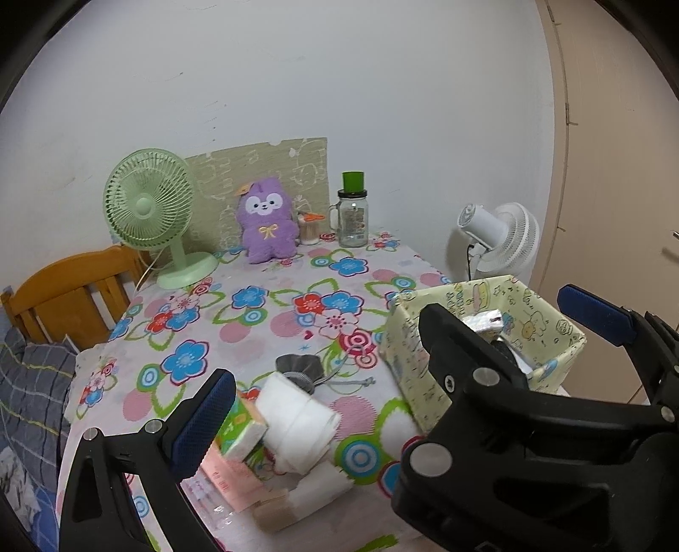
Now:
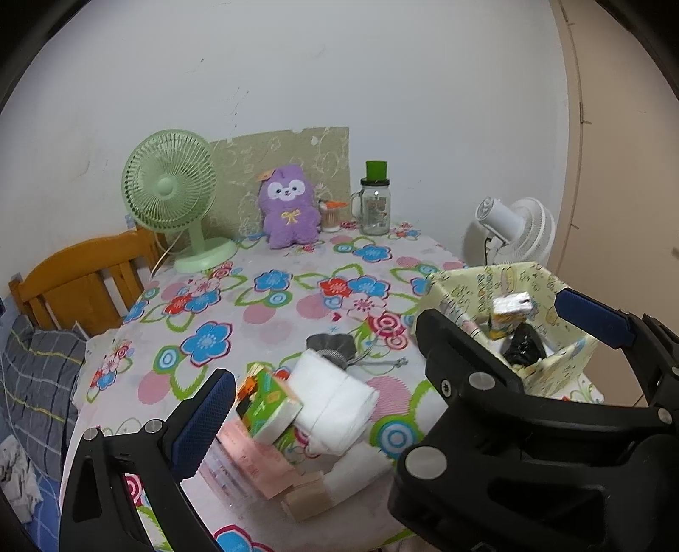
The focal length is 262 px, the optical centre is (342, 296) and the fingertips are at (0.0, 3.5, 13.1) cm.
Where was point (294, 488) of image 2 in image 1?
[261, 503]
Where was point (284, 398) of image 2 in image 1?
[250, 420]
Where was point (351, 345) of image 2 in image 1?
[317, 366]
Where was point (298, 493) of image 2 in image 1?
[265, 508]
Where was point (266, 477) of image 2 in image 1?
[236, 493]
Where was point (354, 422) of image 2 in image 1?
[316, 443]
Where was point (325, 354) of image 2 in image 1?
[291, 376]
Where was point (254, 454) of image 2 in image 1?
[225, 471]
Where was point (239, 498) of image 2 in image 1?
[213, 510]
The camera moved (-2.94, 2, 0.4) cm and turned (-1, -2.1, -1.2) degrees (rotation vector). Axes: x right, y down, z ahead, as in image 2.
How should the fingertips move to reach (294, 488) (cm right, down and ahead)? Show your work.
Match in image 1: (261, 503)
Lens distortion: too large to triangulate
Depth: about 17.1 cm
Right of the camera: about -4.0 cm
Down from the camera: about 15.8 cm
Offset = (right, down, depth) - fingertips = (-4.0, 15.8, 17.1) - (0.0, 3.5, 13.1) = (-4.0, 12.3, 4.0) cm
Between the fingers? no
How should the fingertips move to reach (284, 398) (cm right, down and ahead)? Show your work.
Match in image 1: (250, 420)
Lens distortion: too large to triangulate
Depth: about 21.1 cm
Right of the camera: about -5.0 cm
Down from the camera: about 8.8 cm
Offset = (right, down, depth) - fingertips = (-5.0, 8.8, 21.1) - (0.0, 3.5, 13.1) = (-5.0, 5.3, 8.0) cm
Between the fingers? no
